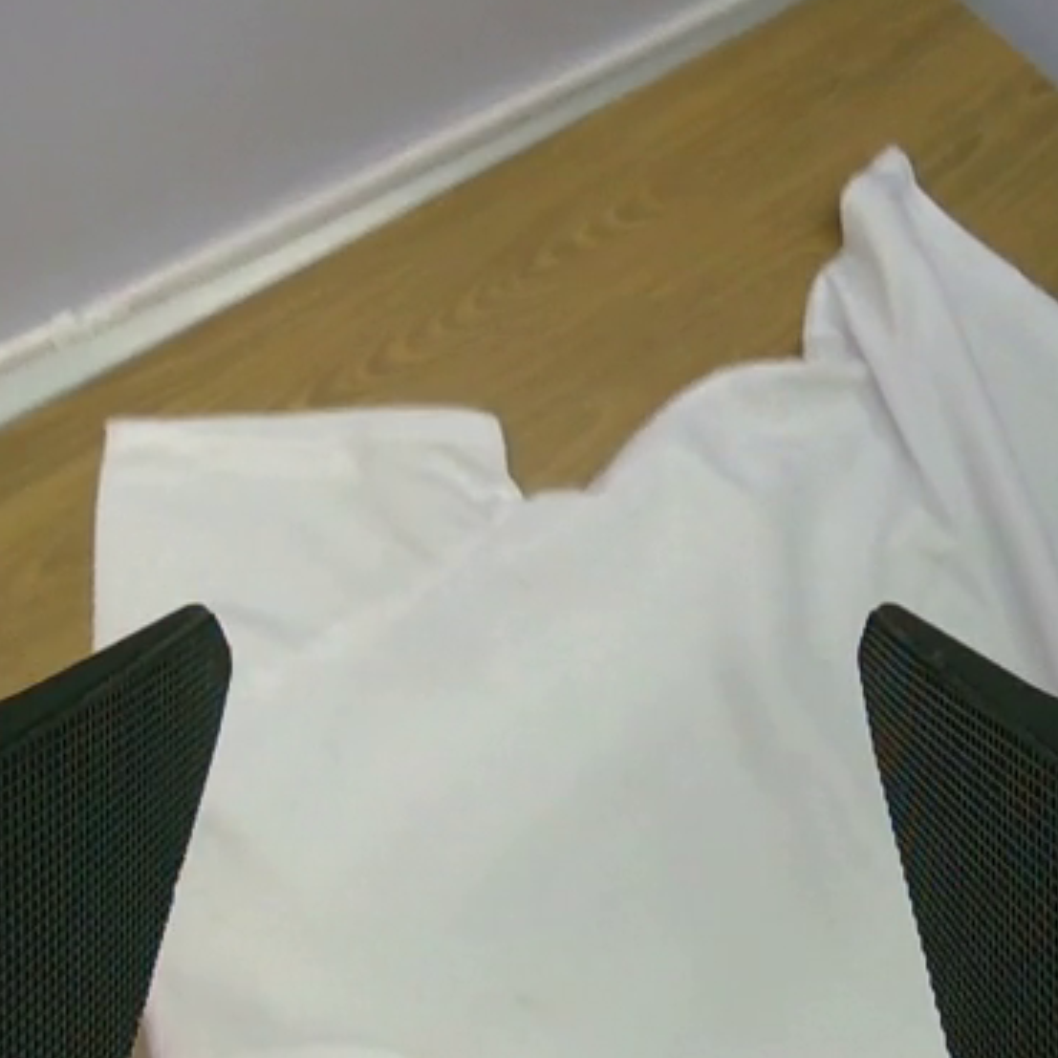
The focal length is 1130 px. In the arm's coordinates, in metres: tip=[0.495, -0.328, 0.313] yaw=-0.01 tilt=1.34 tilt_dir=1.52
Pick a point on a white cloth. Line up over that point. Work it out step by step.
White cloth: pixel (540, 850)
Spot straight below the gripper: (439, 899)
Gap right in the picture ≈ 0.037 m
Gap up in the picture ≈ 0.018 m
Picture right, in the arm's axes = (cos(yaw), sin(yaw)) = (cos(-0.01), sin(-0.01)) = (1.000, -0.010)
Picture up, in the arm's axes = (-sin(yaw), cos(yaw)) = (0.010, 1.000)
Move = gap right × picture right + gap up × picture up = 0.037 × (1.000, -0.010) + 0.018 × (0.010, 1.000) = (0.037, 0.018) m
Goal = tip + move = (0.495, -0.328) + (0.037, 0.018) = (0.532, -0.310) m
Length of the move = √(0.037² + 0.018²) = 0.041 m
Lined up to begin with (within 0.02 m)? 0.041 ≥ 0.02, so no
